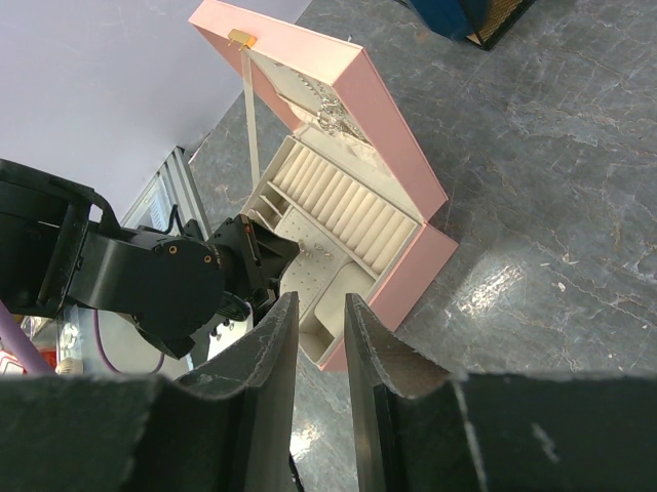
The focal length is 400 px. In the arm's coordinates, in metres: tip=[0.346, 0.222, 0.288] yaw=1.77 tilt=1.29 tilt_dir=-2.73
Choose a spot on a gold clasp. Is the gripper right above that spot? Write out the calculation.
Gold clasp: at (238, 36)
Where the gripper would land: (506, 353)
Error right in the image ≈ -0.091 m
Error up in the image ≈ 0.211 m
Image right, in the arm's axes = (cos(yaw), sin(yaw)) = (cos(1.77), sin(1.77)) = (-0.198, 0.980)
Image up, in the arm's axes = (-sin(yaw), cos(yaw)) = (-0.980, -0.198)
Move = error right · image right + error up · image up = -0.091 · (-0.198, 0.980) + 0.211 · (-0.980, -0.198) = (-0.189, -0.131) m
Target = tip + move = (0.346, 0.222) + (-0.189, -0.131) = (0.157, 0.091) m
Distance to move = √((-0.189)² + (-0.131)²) = 0.230 m
Lined up (within 0.02 m)? 0.230 ≥ 0.02, so no
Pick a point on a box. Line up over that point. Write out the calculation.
Box: at (350, 189)
Where the gripper would land: (506, 353)
Error right in the image ≈ -0.114 m
Error up in the image ≈ 0.171 m
Image right, in the arm's axes = (cos(yaw), sin(yaw)) = (cos(1.77), sin(1.77)) = (-0.198, 0.980)
Image up, in the arm's axes = (-sin(yaw), cos(yaw)) = (-0.980, -0.198)
Move = error right · image right + error up · image up = -0.114 · (-0.198, 0.980) + 0.171 · (-0.980, -0.198) = (-0.145, -0.146) m
Target = tip + move = (0.346, 0.222) + (-0.145, -0.146) = (0.201, 0.076) m
Distance to move = √((-0.145)² + (-0.146)²) = 0.206 m
Already lined up (within 0.02 m)? 0.206 ≥ 0.02, so no
